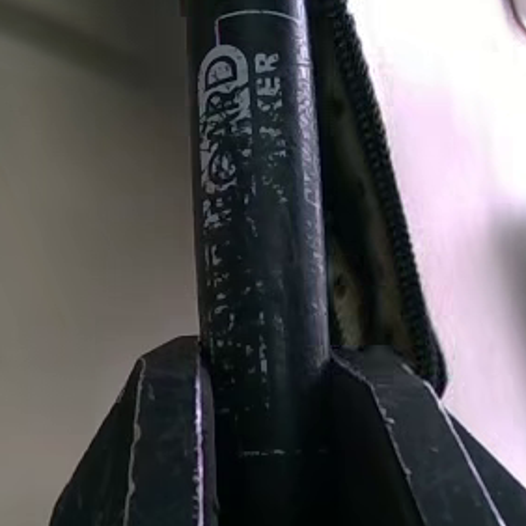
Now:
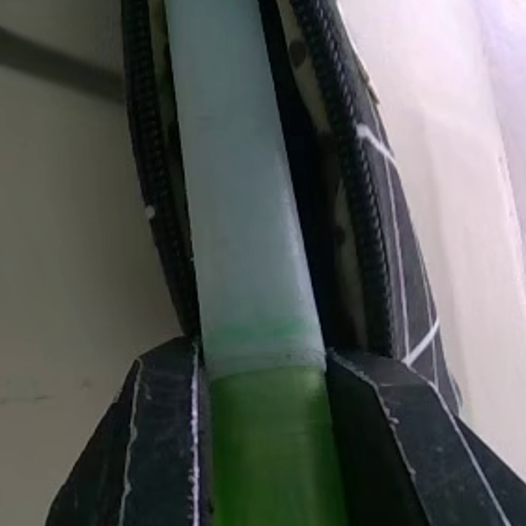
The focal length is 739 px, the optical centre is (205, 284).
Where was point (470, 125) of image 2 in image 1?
hidden
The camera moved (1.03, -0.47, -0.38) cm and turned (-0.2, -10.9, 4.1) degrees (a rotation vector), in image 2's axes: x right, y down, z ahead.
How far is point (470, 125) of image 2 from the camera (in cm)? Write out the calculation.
In image 1: hidden, so can't triangulate
Depth by eye ≈ 25.5 cm
